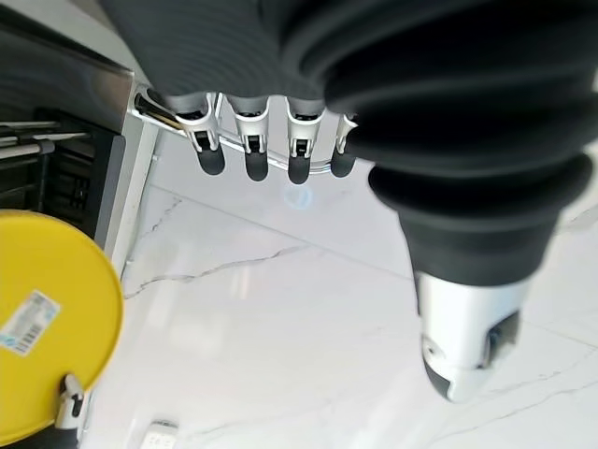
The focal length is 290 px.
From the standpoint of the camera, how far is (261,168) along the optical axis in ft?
0.586

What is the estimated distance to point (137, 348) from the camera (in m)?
0.638

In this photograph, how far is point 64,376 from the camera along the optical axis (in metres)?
0.261

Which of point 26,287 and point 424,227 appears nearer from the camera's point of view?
point 424,227

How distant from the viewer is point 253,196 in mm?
540

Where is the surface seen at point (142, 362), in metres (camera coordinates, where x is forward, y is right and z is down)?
(0.654, -0.355, 0.271)

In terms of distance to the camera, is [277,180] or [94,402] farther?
[94,402]

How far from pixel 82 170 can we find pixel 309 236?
0.365 m

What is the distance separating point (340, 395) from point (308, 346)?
0.586 feet

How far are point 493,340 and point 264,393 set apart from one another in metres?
0.735

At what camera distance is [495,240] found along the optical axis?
0.064 m

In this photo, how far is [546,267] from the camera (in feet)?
1.882

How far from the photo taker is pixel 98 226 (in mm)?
367

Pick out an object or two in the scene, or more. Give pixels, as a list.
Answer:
- plate [43, 338]

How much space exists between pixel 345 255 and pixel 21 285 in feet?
1.558

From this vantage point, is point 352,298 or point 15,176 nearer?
point 15,176

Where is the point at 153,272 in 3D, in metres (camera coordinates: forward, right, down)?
(0.575, -0.290, 0.063)

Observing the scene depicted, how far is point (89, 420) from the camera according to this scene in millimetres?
702
